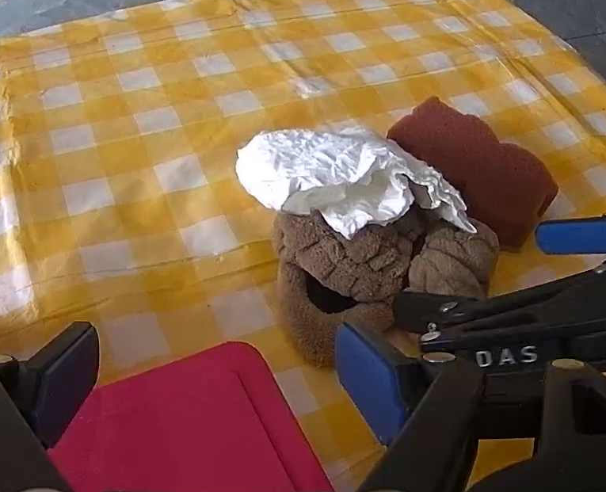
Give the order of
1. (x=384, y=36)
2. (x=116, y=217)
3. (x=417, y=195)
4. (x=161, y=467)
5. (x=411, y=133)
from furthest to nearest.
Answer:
(x=384, y=36) > (x=411, y=133) > (x=116, y=217) > (x=417, y=195) > (x=161, y=467)

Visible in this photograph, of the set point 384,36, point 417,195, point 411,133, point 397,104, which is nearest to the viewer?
point 417,195

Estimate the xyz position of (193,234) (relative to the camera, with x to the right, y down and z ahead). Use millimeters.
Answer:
(-64, -7, 345)

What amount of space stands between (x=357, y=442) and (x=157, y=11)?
398mm

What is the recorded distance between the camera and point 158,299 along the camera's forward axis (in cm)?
31.4

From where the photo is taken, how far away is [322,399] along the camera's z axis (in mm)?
295

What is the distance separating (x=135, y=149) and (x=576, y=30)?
140.2cm

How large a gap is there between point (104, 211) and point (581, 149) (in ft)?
1.209

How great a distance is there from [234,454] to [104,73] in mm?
352

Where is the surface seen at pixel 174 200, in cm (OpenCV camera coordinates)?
(-7.9, -2.8, 35.7)

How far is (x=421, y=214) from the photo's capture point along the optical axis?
31.5 centimetres

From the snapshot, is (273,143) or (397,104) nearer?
(273,143)

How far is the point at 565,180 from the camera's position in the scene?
0.419 meters

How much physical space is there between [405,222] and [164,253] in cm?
13.6

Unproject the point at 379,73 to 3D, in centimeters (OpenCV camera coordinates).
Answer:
(6.4, -13.8, 46.4)

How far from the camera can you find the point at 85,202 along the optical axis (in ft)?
1.130

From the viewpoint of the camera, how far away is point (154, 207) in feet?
1.153

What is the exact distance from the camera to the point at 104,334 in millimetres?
291

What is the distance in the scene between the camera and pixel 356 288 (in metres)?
0.305

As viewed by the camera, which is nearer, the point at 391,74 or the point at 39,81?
the point at 39,81

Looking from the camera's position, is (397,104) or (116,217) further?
(397,104)

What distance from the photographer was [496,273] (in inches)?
14.08

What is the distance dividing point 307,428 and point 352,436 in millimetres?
23
